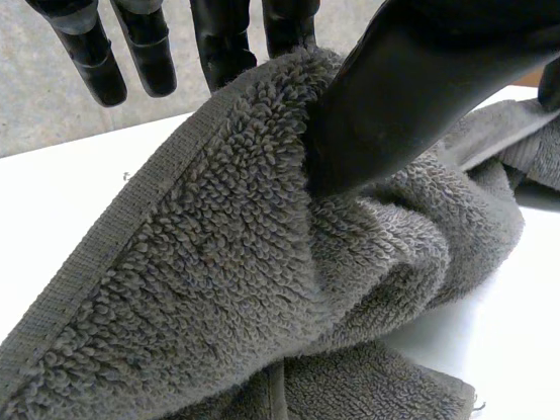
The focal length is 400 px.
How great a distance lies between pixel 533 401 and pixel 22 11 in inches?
29.52

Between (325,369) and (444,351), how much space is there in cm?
6.8

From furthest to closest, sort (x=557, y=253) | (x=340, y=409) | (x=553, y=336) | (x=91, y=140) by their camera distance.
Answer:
(x=91, y=140), (x=557, y=253), (x=553, y=336), (x=340, y=409)

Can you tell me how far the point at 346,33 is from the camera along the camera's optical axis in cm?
94.5

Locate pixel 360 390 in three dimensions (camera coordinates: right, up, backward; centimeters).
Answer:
(3.5, -7.8, -17.1)

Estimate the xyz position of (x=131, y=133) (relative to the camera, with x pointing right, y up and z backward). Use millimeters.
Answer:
(-262, 136, -696)

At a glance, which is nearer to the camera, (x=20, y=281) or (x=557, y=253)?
(x=557, y=253)

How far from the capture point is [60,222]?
426 mm

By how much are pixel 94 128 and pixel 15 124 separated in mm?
118

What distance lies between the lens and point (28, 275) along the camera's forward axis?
343mm

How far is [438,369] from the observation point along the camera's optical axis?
0.638 feet

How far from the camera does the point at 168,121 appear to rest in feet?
2.428

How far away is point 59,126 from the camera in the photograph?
663 mm

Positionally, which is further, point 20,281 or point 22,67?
point 22,67

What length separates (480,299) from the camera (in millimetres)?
228

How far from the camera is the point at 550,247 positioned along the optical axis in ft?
0.850

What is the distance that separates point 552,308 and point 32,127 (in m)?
0.724

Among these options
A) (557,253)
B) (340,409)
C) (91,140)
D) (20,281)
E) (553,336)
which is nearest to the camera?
(340,409)

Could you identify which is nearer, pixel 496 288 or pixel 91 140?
pixel 496 288

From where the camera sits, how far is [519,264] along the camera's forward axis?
0.816 ft

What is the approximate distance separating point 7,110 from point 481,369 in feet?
2.345

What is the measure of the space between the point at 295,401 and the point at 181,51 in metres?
0.711

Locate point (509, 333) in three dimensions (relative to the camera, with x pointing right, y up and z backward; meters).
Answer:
(0.120, -0.064, -0.206)
